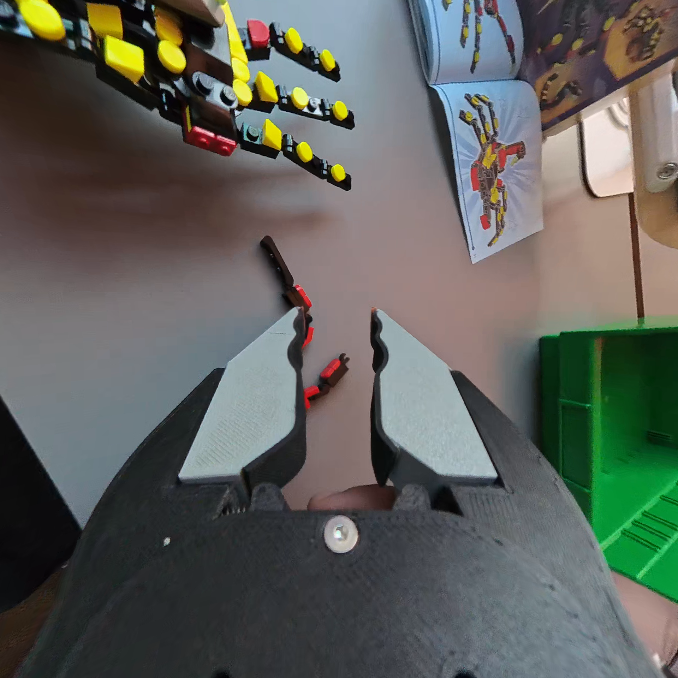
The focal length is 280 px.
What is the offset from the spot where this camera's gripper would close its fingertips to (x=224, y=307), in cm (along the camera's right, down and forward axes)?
(-6.2, -0.3, 0.2)

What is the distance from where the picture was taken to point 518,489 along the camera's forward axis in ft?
0.199

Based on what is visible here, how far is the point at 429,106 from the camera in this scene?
8.13 inches

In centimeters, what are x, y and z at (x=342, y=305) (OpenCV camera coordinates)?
(0.2, -2.2, 18.6)

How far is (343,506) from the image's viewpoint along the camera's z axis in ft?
0.439

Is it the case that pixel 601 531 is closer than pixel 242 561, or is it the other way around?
pixel 242 561

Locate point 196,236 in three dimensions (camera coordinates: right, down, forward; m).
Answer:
(-0.073, -0.053, 0.147)

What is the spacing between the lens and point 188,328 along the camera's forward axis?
14.7 centimetres

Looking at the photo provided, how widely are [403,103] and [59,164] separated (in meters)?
0.201

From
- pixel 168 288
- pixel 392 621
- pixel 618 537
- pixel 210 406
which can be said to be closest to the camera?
pixel 392 621

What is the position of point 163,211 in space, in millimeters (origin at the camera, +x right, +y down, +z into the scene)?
(-86, -63, 140)

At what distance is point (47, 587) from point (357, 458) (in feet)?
3.359

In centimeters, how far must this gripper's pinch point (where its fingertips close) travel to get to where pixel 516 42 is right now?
26.9

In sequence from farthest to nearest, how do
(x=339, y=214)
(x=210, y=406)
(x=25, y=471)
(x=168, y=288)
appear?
(x=25, y=471) → (x=339, y=214) → (x=168, y=288) → (x=210, y=406)

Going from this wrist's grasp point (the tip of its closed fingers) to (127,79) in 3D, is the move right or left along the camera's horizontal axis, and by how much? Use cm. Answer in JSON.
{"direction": "left", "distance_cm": 6.6}

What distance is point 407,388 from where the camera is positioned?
0.087 meters

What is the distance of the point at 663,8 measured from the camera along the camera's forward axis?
6.53 inches

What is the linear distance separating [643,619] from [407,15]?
72.0cm

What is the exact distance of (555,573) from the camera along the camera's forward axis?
4.9 cm

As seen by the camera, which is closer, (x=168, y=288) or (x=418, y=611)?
(x=418, y=611)

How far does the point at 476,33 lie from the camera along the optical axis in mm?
205

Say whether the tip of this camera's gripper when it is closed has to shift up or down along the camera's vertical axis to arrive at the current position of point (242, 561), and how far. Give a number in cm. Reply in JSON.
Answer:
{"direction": "down", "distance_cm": 5.0}

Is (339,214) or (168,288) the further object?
(339,214)

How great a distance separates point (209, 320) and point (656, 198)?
0.371 m

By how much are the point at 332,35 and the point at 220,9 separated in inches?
4.36

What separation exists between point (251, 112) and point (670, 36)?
0.249m

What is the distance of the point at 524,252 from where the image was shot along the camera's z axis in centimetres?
26.5
